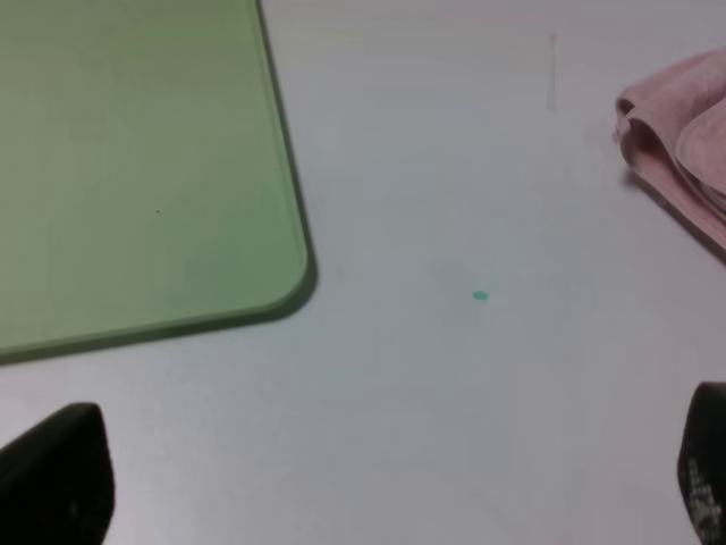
> The tray @ (137, 170) is how far from the camera? I need it in mm.
447 millimetres
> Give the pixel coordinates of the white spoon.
no white spoon in this image
> Does this frame include the towel?
yep
> Compute the norm of the vector from point (134, 305) to point (190, 52). I need it in mm.
211 millimetres
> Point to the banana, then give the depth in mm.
not in view
